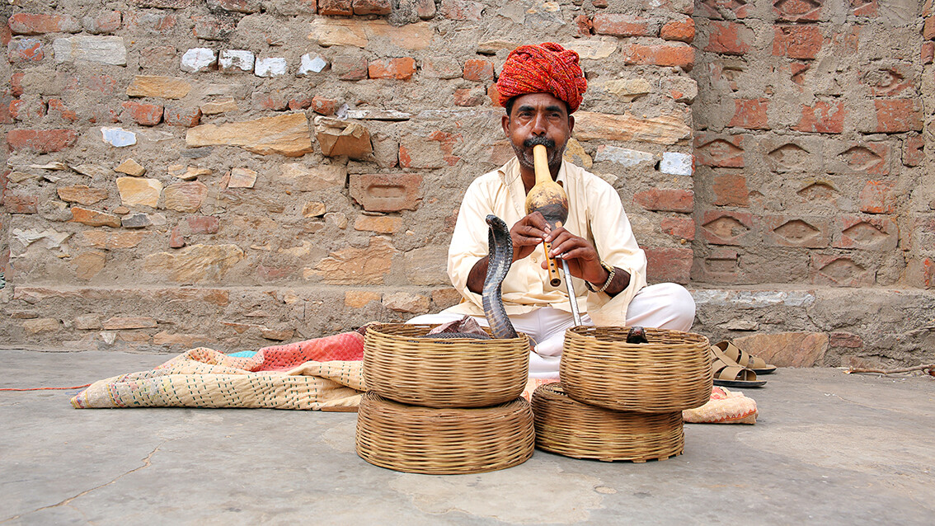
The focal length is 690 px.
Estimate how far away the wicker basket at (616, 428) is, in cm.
168.1
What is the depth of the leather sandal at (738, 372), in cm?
274.0
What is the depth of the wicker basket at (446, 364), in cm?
156.4
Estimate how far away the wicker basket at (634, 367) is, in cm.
159.9
